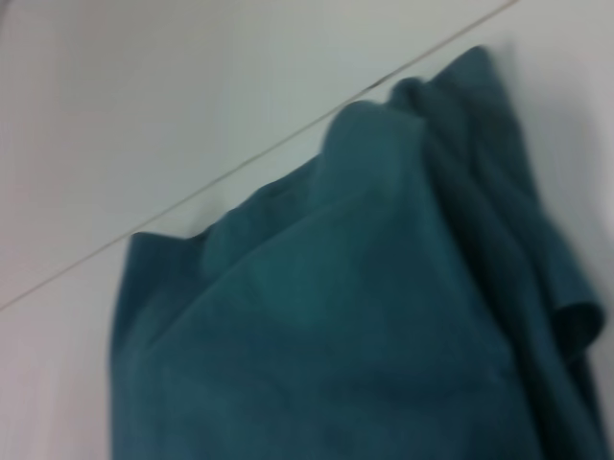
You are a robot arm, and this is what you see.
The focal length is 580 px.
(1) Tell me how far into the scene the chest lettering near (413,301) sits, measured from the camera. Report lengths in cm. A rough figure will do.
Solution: I can't see the chest lettering here.
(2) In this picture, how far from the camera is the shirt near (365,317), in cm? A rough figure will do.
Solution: Roughly 25 centimeters.
